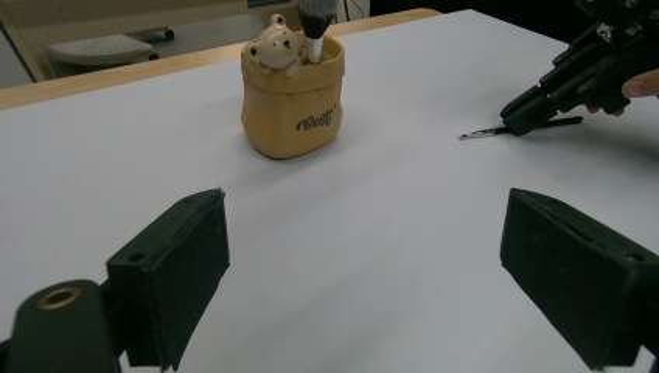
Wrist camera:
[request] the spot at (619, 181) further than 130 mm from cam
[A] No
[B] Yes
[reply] B
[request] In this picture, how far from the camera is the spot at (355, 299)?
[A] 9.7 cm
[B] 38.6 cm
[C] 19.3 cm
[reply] C
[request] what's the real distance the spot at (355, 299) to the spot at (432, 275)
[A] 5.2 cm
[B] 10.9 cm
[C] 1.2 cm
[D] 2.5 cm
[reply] A
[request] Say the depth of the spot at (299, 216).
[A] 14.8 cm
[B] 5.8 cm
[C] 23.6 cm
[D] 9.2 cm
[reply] C
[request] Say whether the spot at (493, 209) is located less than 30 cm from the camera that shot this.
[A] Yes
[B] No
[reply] A
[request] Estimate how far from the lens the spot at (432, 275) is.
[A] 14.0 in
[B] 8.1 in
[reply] B
